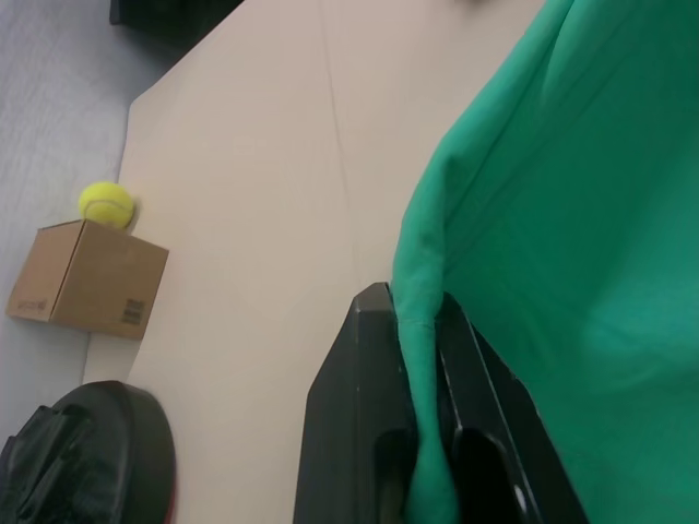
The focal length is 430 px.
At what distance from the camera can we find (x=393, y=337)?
6.7 cm

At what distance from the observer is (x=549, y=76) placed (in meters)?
0.082

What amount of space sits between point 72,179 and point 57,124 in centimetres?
8.3

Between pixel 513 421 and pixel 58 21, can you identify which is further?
pixel 58 21

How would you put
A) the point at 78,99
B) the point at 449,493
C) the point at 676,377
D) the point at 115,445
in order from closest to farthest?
the point at 449,493, the point at 676,377, the point at 115,445, the point at 78,99

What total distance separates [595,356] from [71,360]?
56.3cm

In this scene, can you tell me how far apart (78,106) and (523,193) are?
0.715 meters

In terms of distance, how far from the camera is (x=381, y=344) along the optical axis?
66mm

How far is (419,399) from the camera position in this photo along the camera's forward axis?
0.200ft

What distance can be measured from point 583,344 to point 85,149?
0.696m

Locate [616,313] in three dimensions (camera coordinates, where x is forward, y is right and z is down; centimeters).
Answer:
(9.3, 6.0, 1.1)

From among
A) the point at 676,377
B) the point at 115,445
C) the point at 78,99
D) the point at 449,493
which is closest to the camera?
the point at 449,493

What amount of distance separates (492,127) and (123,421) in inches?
14.17

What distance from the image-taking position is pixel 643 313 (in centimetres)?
9.0

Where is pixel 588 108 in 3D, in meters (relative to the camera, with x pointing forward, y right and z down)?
(0.091, 0.053, -0.033)

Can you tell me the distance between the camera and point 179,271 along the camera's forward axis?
439 millimetres

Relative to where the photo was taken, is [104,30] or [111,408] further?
[104,30]

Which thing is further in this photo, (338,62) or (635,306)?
(338,62)

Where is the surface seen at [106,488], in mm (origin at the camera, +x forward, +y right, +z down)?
(304, -171, 163)

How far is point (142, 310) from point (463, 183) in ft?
1.438

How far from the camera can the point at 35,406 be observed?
45.9cm

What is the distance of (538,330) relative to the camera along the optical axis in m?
0.098

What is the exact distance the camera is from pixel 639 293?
3.63 inches
